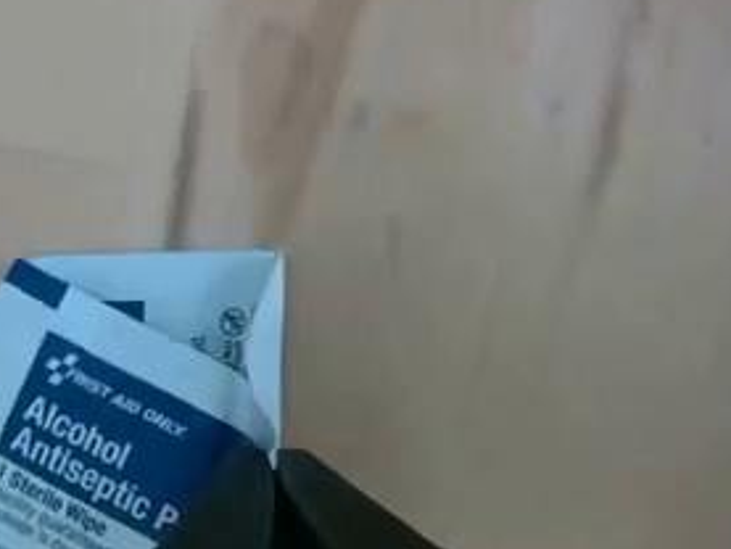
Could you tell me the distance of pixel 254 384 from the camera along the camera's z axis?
0.374 ft

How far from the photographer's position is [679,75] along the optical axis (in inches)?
4.90

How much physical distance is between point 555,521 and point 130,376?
0.060m

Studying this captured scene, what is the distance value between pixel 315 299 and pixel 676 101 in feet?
0.176

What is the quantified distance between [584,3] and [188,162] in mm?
57

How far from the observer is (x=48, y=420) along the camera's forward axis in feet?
0.367

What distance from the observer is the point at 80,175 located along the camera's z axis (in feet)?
0.387

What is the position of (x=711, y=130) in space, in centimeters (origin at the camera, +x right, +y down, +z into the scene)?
(4.4, -1.8, 12.4)

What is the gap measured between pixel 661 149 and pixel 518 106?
1.9 cm

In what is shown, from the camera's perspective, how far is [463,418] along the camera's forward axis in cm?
11.9

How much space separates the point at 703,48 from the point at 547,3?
0.068ft

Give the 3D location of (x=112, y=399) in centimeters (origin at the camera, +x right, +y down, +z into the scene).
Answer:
(-3.4, 1.7, 11.2)

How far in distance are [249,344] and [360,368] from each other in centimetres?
1.5

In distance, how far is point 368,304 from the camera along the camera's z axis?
0.119m

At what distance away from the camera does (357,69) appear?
122 mm

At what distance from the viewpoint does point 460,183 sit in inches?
4.78

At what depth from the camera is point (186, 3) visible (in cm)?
12.1

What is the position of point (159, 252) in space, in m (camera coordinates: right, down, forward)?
(-0.029, -0.003, 0.118)
